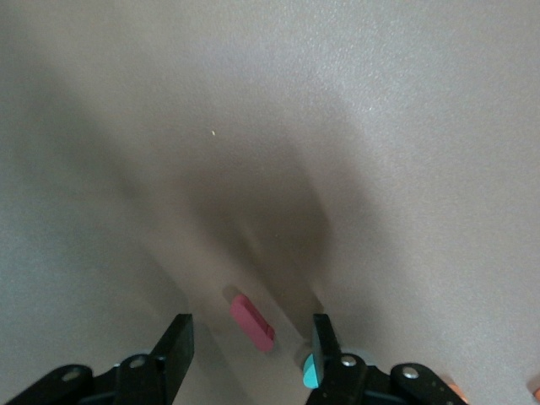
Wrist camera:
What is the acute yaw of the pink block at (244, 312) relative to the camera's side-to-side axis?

around 55 degrees

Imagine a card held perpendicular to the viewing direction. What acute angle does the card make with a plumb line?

around 75 degrees

